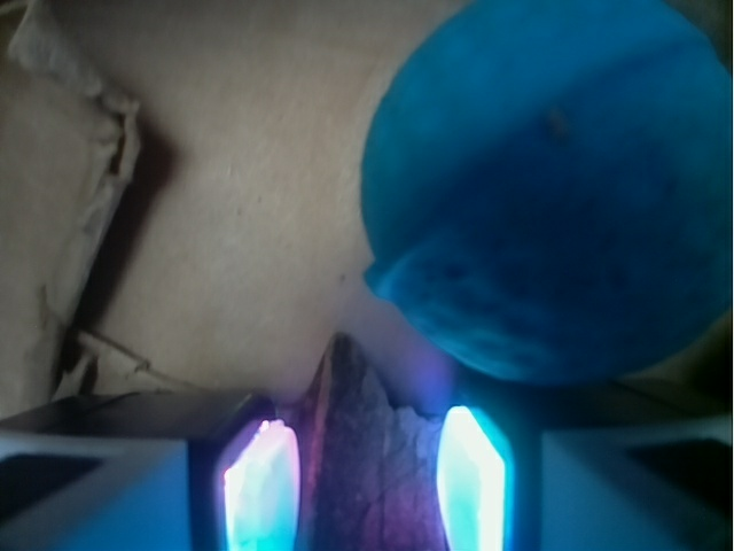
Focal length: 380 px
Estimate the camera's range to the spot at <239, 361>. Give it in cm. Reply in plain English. 6.0 cm from the camera.
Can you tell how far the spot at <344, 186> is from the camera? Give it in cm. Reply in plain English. The camera is 5.9 cm from the spot at <344, 186>.
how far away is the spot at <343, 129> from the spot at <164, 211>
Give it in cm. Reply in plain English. The distance is about 3.2 cm.
